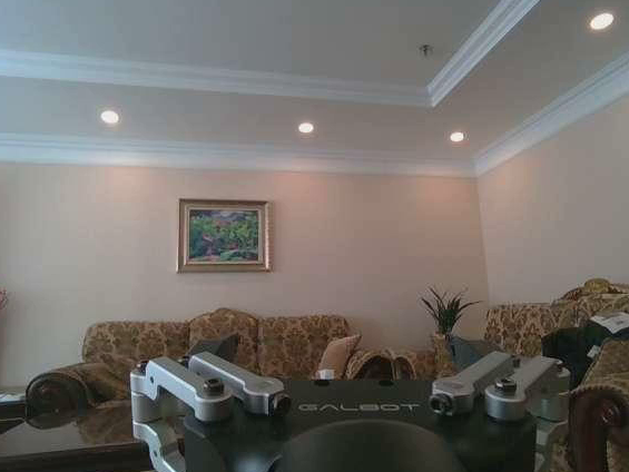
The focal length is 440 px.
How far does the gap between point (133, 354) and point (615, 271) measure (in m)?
3.398

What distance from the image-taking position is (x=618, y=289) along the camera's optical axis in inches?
85.90

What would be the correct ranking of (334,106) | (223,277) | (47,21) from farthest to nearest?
1. (223,277)
2. (334,106)
3. (47,21)

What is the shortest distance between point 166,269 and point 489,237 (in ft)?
10.027

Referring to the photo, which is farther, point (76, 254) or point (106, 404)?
point (76, 254)

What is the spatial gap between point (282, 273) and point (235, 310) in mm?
513

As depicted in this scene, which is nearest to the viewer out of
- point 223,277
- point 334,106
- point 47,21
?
point 47,21

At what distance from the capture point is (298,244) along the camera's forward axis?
12.967ft

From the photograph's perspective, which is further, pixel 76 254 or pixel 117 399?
pixel 76 254

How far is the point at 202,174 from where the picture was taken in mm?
3888

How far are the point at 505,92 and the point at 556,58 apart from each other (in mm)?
458

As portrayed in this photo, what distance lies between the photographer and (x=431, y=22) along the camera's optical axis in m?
2.574

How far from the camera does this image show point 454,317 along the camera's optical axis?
3.813 m

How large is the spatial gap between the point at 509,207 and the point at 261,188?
7.545 ft

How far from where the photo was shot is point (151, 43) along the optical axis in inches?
105.13

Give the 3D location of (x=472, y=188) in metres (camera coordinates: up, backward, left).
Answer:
(0.493, -4.490, -1.641)

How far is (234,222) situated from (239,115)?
36.86 inches

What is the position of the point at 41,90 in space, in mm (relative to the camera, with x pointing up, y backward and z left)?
(982, -2952, 1840)

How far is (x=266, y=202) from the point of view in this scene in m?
3.931

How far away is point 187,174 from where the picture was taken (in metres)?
3.859

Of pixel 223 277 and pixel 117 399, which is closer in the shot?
pixel 117 399

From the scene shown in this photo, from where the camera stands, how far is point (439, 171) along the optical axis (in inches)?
174.55

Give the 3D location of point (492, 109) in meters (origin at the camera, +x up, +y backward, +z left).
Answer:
(1.015, -3.461, -1.428)
